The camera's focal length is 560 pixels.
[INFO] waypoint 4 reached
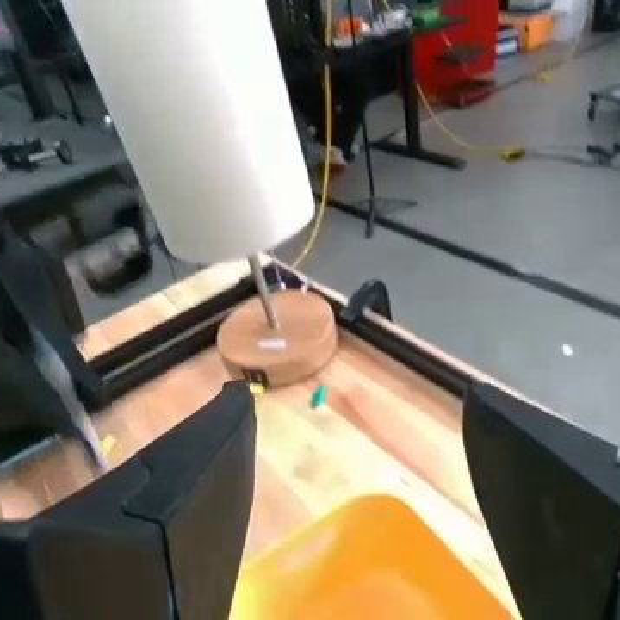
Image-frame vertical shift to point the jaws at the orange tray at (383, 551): down
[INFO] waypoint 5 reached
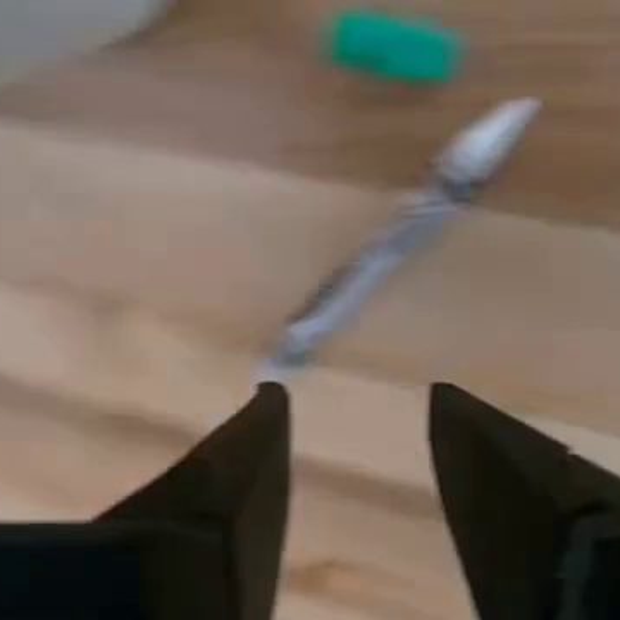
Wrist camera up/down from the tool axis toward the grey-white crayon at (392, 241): up
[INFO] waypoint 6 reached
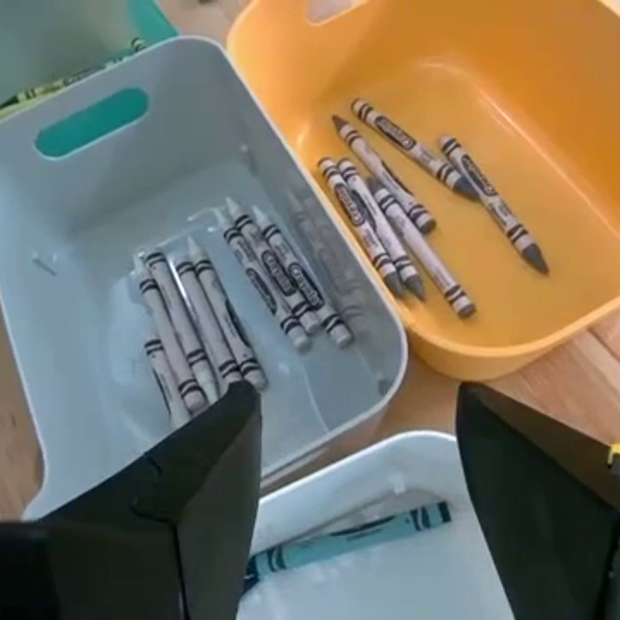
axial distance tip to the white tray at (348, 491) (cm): 6.9
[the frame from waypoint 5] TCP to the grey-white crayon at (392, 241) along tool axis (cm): 3.6
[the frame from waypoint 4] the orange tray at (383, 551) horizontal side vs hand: right
